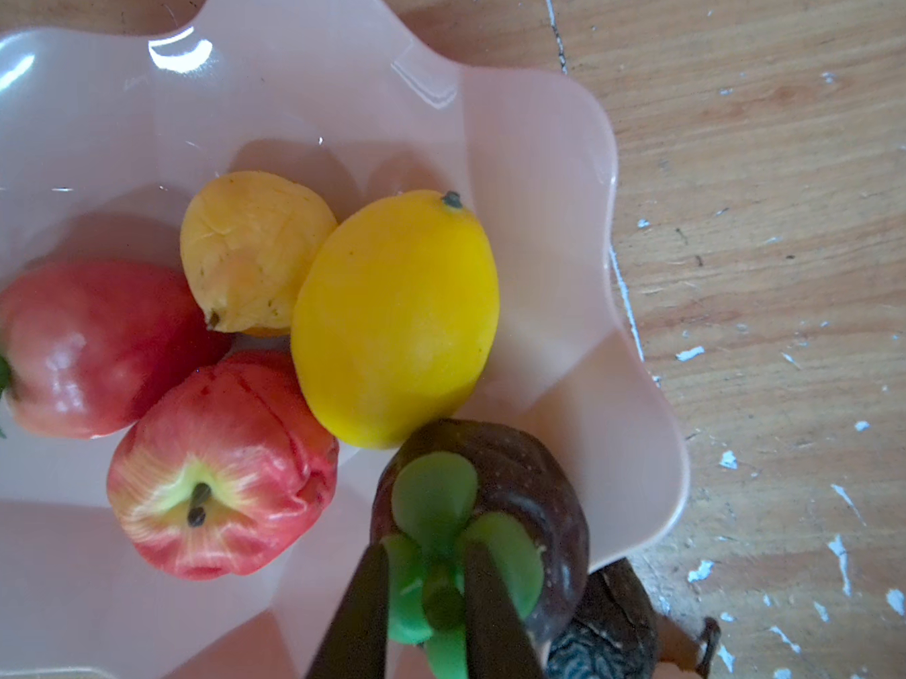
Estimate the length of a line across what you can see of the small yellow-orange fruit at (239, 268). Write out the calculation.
True span ≈ 5.1 cm
Edges: (212, 328), (281, 176)
Span in the image = √((281 − 212)² + (328 − 176)²) = 167 px
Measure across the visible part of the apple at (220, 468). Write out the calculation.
True span ≈ 5.9 cm
Edges: (174, 387), (272, 561)
Span in the image = √((272 − 174)² + (561 − 387)²) = 200 px
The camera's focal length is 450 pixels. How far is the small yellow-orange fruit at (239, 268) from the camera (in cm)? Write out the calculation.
Depth = focal length × true span ÷ span in the image = 450 × 5.1 ÷ 167 = 13.7 cm
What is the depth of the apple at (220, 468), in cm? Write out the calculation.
Depth = focal length × true span ÷ span in the image = 450 × 5.9 ÷ 200 = 13.3 cm
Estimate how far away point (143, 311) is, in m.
0.15
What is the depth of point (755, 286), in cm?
17.8
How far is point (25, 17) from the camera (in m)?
0.21
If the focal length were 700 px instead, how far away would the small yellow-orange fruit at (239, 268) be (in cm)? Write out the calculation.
Depth = focal length × true span ÷ span in the image = 700 × 5.1 ÷ 167 = 21.4 cm
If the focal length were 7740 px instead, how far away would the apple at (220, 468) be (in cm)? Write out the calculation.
Depth = focal length × true span ÷ span in the image = 7740 × 5.9 ÷ 200 = 228.3 cm
